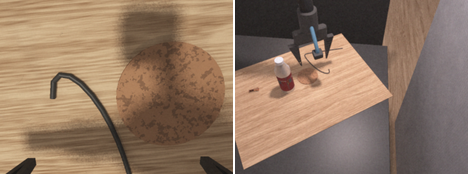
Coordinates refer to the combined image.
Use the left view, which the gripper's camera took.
The 3D distance between the coaster at 170,93 and the surface at 107,171 comes to nine centimetres.
The coaster at 170,93 has a depth from the camera of thirteen centimetres.
The surface at 166,67 is at a depth of thirteen centimetres.
The surface at 45,111 lies at a distance from the surface at 119,132 of about seven centimetres.
Weighing the surface at 107,171 against the surface at 150,58 for camera distance, the nearer is the surface at 150,58.
A straight line from the surface at 48,83 to the surface at 166,67 would be nine centimetres long.
